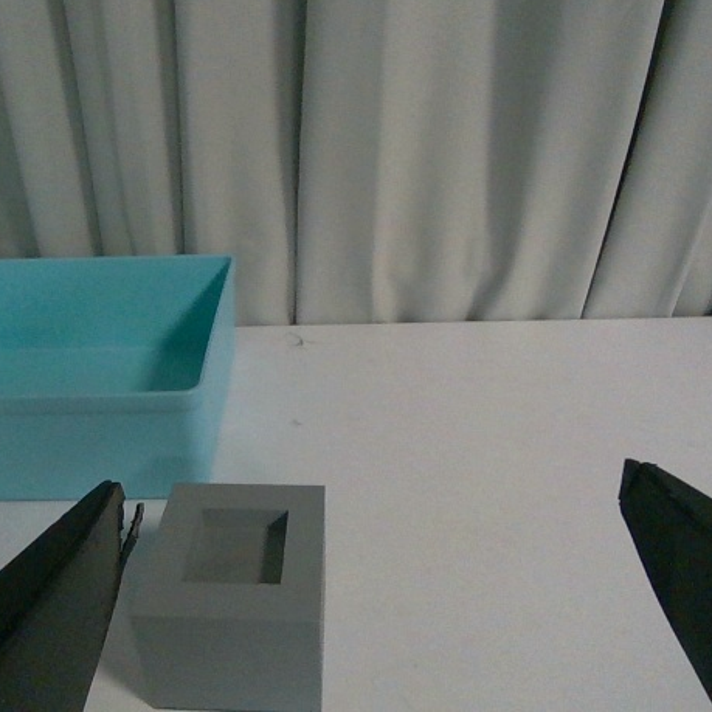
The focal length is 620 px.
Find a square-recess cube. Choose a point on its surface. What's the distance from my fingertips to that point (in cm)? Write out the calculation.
Where the fingertips would meet: pixel (347, 486), depth ≈ 10.0 cm
Square-recess cube: pixel (227, 599), depth ≈ 29.2 cm
Ahead = object depth − fingertip depth = 29.2 − 10.0 = 19.2 cm
Right of the fingertips ≈ -4.2 cm
Down from the fingertips ≈ 9.7 cm
Straight-line distance = √(ahead² + right² + down²) = √(19.2² + (-4.2)² + 9.7²) = 21.9 cm
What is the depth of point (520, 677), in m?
0.340
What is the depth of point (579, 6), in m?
0.507
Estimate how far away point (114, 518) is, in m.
0.096
